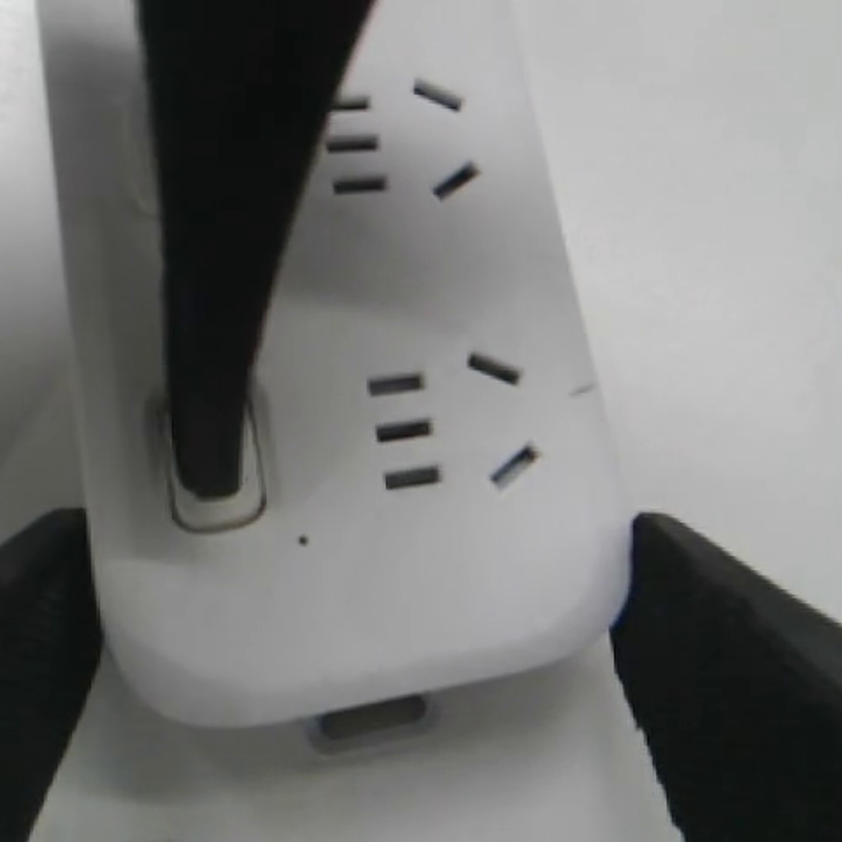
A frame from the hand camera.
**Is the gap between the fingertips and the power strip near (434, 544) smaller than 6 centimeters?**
yes

